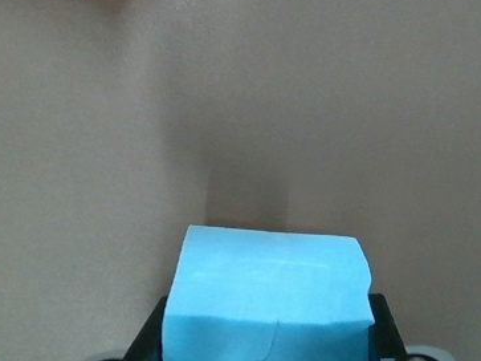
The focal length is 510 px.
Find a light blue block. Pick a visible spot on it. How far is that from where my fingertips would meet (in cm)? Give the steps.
Where the fingertips would meet: pixel (272, 317), depth ≈ 16.4 cm
Light blue block: pixel (267, 321), depth ≈ 12.6 cm
Ahead = object depth - fingertip depth = 12.6 - 16.4 = -3.8 cm
Right of the fingertips ≈ 0.1 cm
Down from the fingertips ≈ -1.3 cm
Total distance = √(ahead² + right² + down²) = √((-3.8)² + 0.1² + (-1.3)²) = 4.0 cm
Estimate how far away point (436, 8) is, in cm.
19.6
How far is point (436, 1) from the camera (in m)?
0.20
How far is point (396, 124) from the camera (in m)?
0.20
